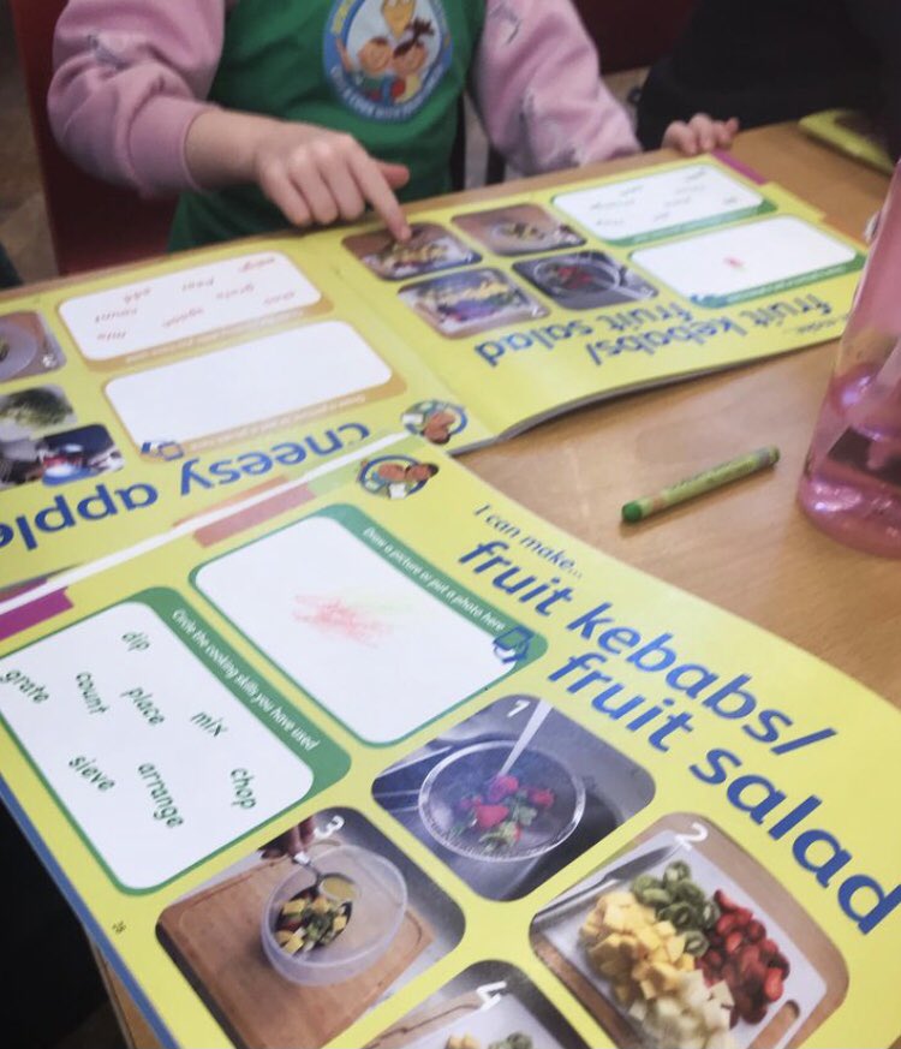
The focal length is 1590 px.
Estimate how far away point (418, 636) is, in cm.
68.1
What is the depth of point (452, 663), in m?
0.668
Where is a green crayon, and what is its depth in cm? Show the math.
Position in the image: (700, 483)
Endpoints: (622, 516), (777, 451)
Size in the image = √((777 − 622)² + (516 − 451)²) = 168 px
Physical size ≈ 8.2 cm
Depth = focal length × physical size ÷ size in the image = 1590 × 8.2 ÷ 168 = 77.6 cm
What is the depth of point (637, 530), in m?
0.753
